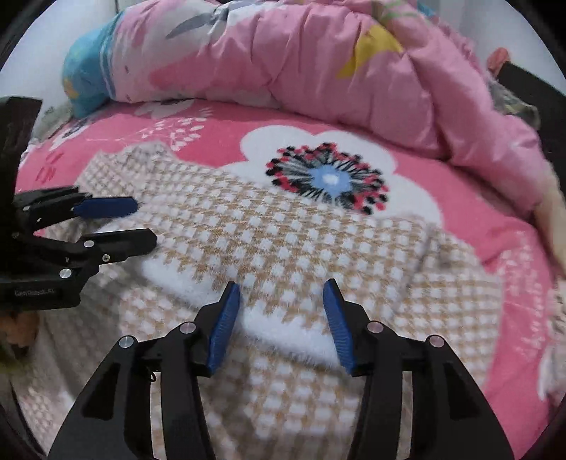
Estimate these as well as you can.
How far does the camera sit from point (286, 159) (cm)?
About 23 cm
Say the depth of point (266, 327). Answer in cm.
About 11 cm
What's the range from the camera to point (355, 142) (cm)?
About 26 cm
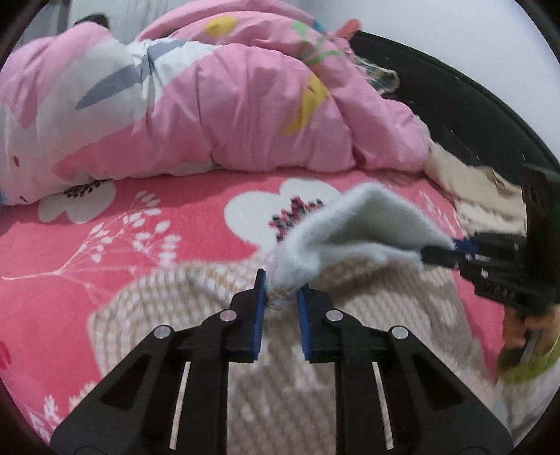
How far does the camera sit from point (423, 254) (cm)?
About 15 cm
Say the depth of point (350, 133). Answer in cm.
About 36 cm
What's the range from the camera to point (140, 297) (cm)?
About 15 cm
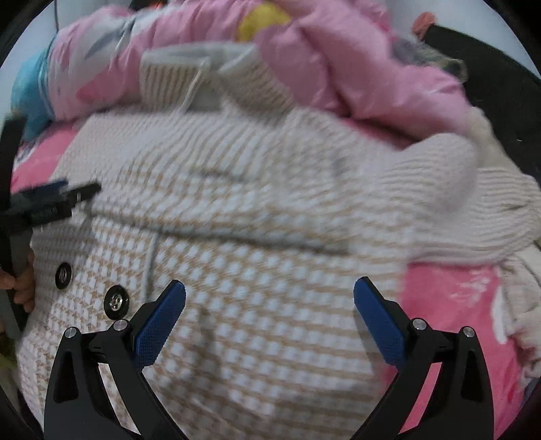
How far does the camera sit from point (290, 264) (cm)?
About 15 cm
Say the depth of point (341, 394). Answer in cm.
About 10 cm
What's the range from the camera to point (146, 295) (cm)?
About 13 cm
